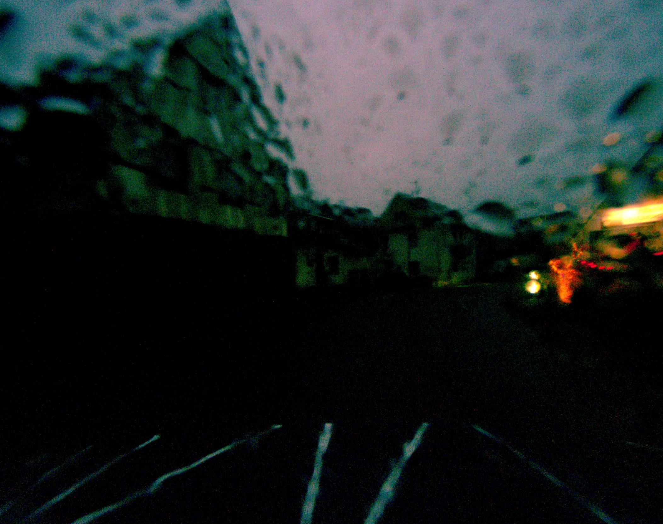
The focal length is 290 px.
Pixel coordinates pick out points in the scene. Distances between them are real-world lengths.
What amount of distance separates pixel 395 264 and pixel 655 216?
23.8 metres

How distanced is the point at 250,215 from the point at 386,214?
91.4ft

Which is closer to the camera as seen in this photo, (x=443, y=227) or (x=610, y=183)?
(x=610, y=183)

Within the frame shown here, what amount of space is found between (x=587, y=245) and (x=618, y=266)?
1379 mm

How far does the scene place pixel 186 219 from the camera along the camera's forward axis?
672 centimetres

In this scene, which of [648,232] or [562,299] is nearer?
[648,232]

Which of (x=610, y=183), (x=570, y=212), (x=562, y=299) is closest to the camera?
(x=610, y=183)

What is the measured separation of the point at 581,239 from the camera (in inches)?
510

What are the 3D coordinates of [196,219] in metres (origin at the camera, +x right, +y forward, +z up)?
(-3.29, 6.97, 1.02)

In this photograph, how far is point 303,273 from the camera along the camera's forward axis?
60.8 ft

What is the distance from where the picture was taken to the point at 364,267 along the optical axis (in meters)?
26.9

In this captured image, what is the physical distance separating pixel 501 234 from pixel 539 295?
40146 millimetres

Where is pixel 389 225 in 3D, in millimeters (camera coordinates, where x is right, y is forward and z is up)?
(6919, 34772, 4258)

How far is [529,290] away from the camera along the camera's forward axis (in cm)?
2249

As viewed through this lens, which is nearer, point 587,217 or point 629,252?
point 629,252

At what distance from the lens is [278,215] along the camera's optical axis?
1071 cm

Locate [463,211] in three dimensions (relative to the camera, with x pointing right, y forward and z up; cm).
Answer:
(1587, 3525, 598)

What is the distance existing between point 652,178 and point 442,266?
65.3 ft

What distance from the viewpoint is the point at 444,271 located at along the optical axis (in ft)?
102

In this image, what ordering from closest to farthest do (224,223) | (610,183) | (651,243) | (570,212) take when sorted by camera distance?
1. (224,223)
2. (651,243)
3. (610,183)
4. (570,212)

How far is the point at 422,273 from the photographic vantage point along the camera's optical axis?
104 feet

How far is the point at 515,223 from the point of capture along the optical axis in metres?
52.0

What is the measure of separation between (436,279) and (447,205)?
49.0 feet
